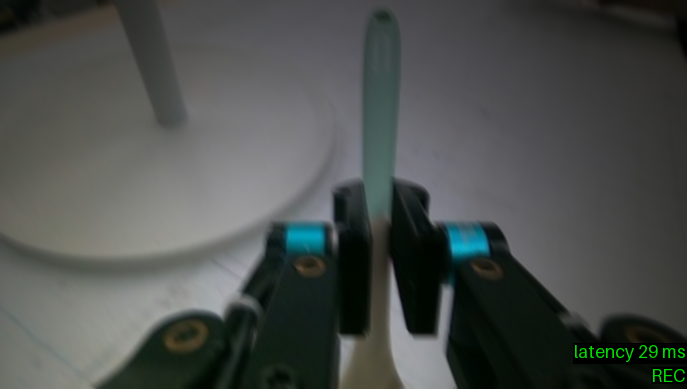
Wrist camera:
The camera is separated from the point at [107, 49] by 296 millimeters.
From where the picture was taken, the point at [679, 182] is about 243 millimeters away.
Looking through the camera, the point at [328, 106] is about 248 millimeters away.
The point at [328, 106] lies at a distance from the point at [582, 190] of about 179 millimeters.
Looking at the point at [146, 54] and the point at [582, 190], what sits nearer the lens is the point at [146, 54].
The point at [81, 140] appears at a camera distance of 205 millimeters.
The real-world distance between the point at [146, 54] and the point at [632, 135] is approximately 349 millimeters.
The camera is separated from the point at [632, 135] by 278 millimeters.
